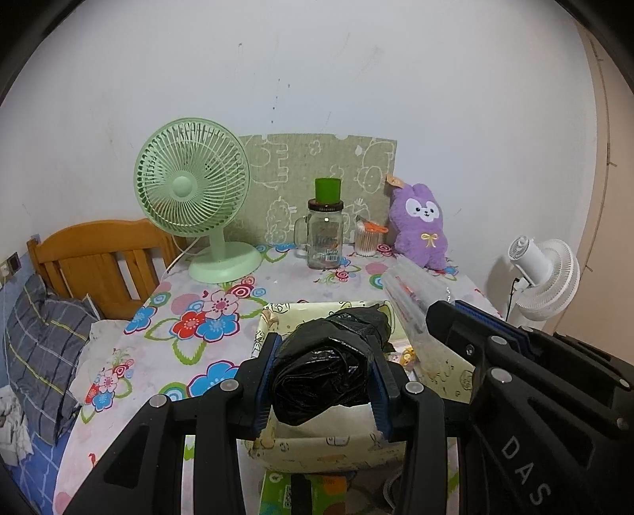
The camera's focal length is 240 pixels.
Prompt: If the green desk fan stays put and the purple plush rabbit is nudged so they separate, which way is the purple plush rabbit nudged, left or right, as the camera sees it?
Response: right

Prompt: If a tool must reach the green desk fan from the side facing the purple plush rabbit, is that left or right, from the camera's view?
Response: right

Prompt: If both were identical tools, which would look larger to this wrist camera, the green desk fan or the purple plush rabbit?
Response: the green desk fan

